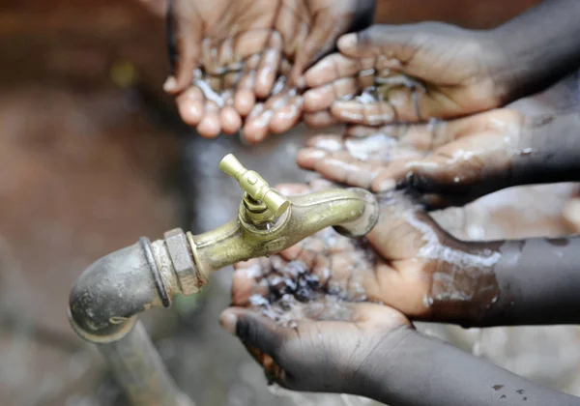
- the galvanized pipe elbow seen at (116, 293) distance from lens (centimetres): 38
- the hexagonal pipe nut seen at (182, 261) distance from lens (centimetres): 38
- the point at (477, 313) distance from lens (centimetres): 44
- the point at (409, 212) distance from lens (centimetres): 47
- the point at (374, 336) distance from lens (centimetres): 43
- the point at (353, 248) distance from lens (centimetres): 49
